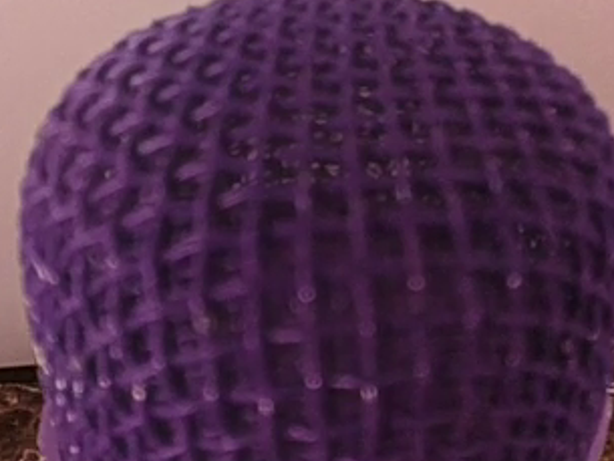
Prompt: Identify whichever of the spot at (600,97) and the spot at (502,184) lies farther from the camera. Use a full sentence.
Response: Measured from the camera, the farther of the spot at (600,97) and the spot at (502,184) is the spot at (600,97).

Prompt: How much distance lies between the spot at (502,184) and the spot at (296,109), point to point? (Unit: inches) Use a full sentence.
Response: As the crow flies, the spot at (502,184) to the spot at (296,109) is 0.6 inches.

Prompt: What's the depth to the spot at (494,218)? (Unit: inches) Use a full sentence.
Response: Relative to the camera, the spot at (494,218) sits at a depth of 1.8 inches.

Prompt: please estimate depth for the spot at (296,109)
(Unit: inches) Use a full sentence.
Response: The spot at (296,109) has a depth from the camera of 2.0 inches.

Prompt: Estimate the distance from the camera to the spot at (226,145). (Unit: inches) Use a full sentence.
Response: The spot at (226,145) appears at a camera distance of 1.9 inches.

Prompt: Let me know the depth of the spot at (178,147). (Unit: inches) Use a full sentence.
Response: The camera is separated from the spot at (178,147) by 1.9 inches.

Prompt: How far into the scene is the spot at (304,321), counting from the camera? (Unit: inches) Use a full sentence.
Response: The distance from the camera to the spot at (304,321) comes out to 1.7 inches.

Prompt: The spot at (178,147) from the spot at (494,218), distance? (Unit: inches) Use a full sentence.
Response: As the crow flies, the spot at (178,147) to the spot at (494,218) is 0.9 inches.

